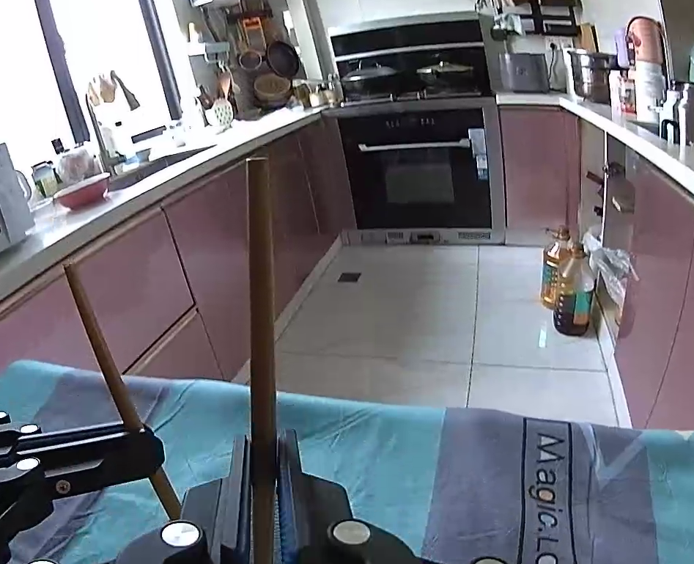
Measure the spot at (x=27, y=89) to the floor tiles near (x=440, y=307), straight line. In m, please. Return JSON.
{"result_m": 1.87}
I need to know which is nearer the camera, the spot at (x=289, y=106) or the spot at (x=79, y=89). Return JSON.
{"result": "spot at (x=79, y=89)"}
